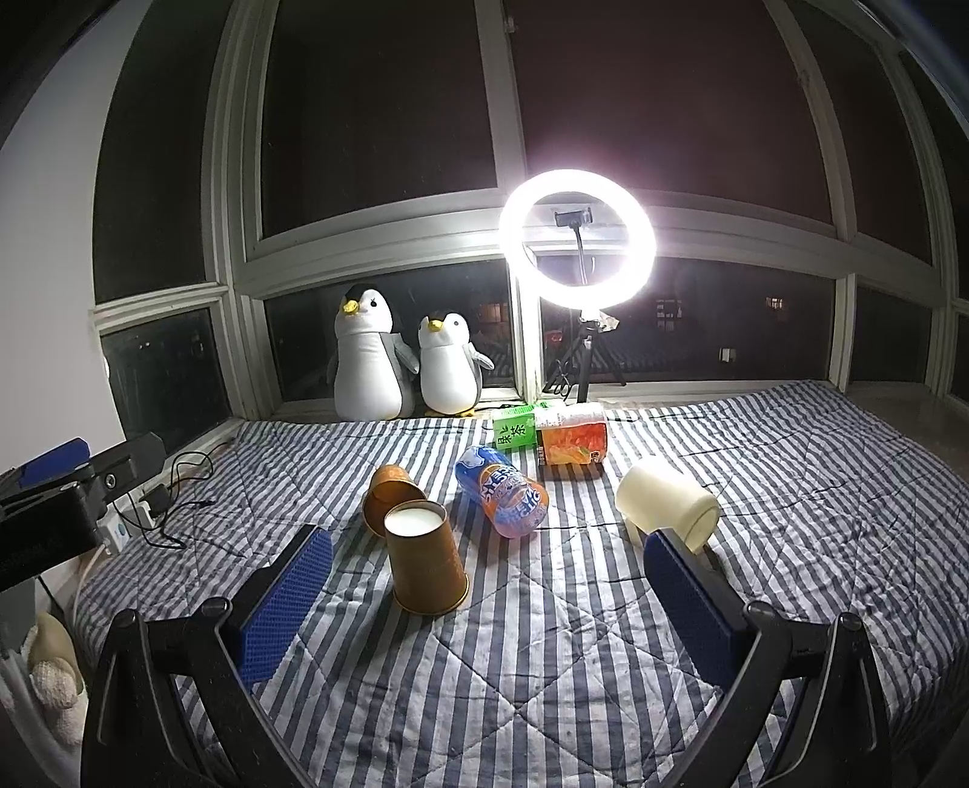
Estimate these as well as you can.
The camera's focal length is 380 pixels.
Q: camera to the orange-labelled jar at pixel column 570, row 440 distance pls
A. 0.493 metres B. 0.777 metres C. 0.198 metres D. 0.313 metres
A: A.
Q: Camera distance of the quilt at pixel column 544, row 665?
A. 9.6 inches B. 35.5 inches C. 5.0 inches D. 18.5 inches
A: A.
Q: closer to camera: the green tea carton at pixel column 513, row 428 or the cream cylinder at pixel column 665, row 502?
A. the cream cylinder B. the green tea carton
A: A.
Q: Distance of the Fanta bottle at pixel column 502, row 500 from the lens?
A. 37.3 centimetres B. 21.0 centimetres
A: A.
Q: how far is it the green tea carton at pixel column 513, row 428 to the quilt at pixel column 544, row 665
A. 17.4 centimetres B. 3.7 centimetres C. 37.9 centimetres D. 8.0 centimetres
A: C.
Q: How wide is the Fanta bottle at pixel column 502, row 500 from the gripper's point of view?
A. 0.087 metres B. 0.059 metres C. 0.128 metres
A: B.
